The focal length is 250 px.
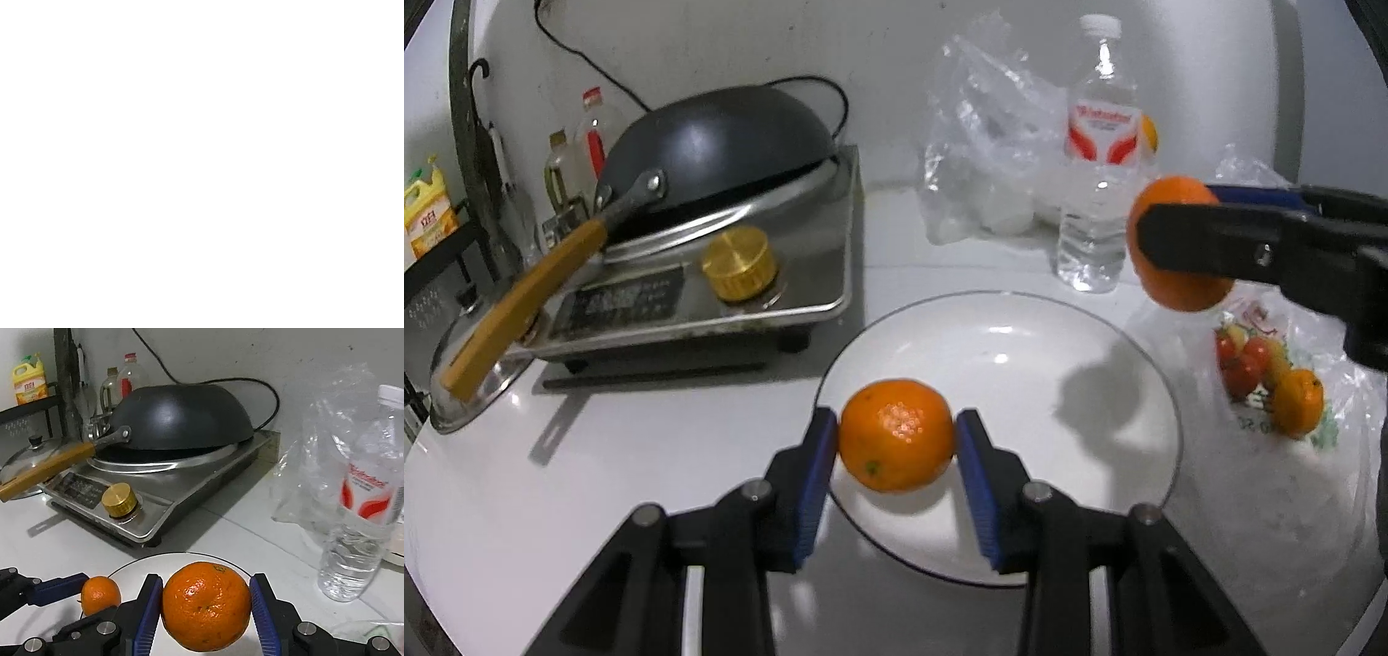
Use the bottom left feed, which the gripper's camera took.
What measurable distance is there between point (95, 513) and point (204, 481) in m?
0.146

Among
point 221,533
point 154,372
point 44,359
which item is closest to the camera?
point 221,533

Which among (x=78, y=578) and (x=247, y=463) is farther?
(x=247, y=463)

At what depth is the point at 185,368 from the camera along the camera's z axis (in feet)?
2.151

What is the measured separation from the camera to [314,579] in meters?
0.273

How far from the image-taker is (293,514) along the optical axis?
14.76 inches

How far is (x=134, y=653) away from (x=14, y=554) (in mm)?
382

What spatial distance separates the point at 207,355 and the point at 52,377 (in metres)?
0.738

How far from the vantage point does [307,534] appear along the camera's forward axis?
35.2cm

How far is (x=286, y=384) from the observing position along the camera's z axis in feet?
1.706

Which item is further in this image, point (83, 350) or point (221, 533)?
point (83, 350)

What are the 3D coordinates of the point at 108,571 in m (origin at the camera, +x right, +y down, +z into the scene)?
(-0.119, 0.099, 0.296)

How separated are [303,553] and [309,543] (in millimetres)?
25

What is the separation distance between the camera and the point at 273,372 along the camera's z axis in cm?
52.5

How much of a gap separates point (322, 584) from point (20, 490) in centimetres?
43.0

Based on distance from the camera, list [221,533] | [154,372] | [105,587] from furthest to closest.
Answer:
[154,372] > [221,533] > [105,587]

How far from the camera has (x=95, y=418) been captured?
68.9 cm

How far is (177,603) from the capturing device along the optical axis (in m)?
0.100

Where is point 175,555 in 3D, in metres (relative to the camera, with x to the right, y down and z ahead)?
(-0.029, 0.071, 0.275)

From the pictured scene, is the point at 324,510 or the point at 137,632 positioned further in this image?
the point at 324,510

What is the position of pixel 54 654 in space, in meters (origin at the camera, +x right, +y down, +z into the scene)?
(-0.049, 0.052, 0.060)

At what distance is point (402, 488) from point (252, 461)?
42.2cm

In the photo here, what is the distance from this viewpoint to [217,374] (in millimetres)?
608
